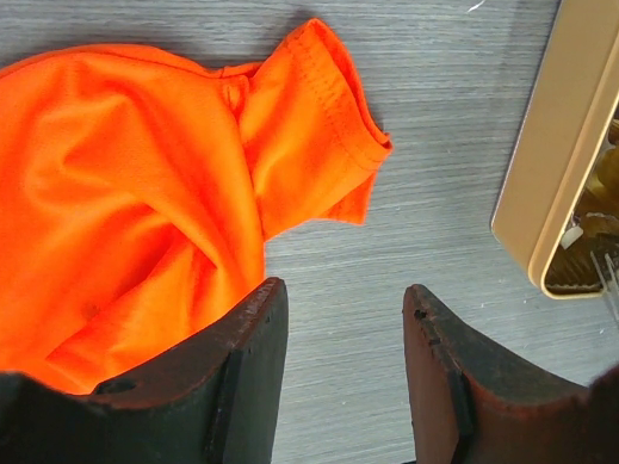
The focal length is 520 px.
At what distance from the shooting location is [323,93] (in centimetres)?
22.2

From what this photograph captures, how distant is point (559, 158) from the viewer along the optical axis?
0.801ft

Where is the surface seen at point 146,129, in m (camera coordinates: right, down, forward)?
(-0.067, -0.042, 0.218)

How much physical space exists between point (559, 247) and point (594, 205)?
31 mm

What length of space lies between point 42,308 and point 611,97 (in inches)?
11.26

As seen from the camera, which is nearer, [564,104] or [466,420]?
[466,420]

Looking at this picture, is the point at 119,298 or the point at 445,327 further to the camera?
the point at 119,298

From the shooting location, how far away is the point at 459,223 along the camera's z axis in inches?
12.07

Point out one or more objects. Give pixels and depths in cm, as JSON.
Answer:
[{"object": "orange shirt", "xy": [85, 211], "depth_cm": 23.5}, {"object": "gold tin", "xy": [562, 129], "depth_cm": 24.2}]

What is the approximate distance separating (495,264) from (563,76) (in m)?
0.13

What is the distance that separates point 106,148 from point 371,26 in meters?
0.13

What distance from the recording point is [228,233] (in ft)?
0.81

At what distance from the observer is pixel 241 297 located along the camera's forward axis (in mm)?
253

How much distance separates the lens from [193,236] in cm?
22.6

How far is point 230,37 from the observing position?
0.22 meters

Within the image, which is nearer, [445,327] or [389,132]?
[445,327]

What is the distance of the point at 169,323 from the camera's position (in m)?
0.25

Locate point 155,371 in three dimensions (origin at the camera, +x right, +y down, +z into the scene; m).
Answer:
(-0.024, 0.022, 0.084)
